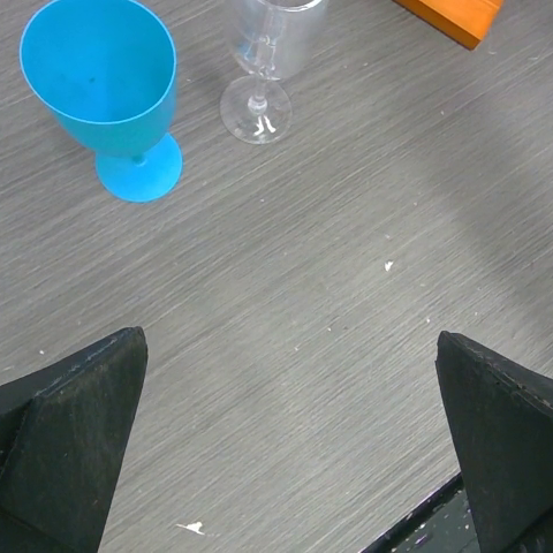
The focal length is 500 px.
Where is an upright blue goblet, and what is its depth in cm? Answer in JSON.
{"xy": [99, 69], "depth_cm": 34.2}
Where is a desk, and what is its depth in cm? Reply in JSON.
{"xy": [364, 229], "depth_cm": 46.8}
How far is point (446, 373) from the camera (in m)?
0.138
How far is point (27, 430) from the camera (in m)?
0.084
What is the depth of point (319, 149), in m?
0.473
